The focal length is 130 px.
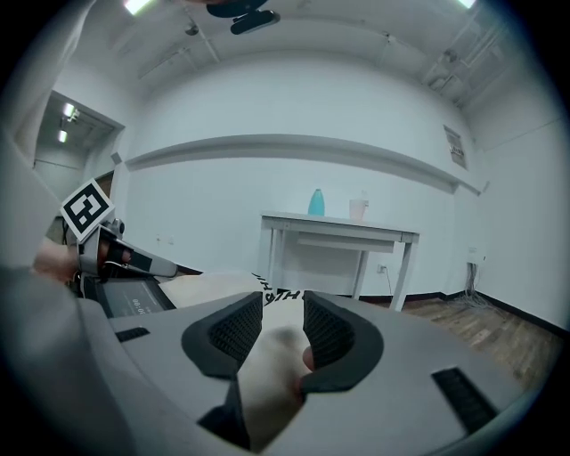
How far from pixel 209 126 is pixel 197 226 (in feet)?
3.56

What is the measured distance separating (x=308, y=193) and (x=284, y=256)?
595 millimetres

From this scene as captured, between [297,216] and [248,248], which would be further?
[248,248]

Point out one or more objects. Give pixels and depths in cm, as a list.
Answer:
- teal container [316,202]: 62.1 cm
- white table [338,223]: 53.2 cm
- pale cup [358,209]: 57.1 cm

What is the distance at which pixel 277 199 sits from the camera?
3.913 feet

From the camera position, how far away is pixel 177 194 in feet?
4.38

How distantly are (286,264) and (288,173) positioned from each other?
0.82 m

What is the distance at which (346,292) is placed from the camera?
1.11 meters

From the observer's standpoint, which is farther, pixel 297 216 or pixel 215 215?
pixel 215 215

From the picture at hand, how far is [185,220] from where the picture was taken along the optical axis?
1.33 metres

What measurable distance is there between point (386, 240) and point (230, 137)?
1.49 m

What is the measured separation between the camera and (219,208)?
1.27 meters

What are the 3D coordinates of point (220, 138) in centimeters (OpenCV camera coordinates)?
(-62.9, -87.5, 112.5)

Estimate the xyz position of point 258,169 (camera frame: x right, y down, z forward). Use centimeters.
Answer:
(-23.7, -53.9, 120.5)

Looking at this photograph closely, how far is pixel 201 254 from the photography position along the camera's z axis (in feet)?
4.32

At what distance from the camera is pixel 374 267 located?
1.09m

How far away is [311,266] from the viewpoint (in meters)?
1.14
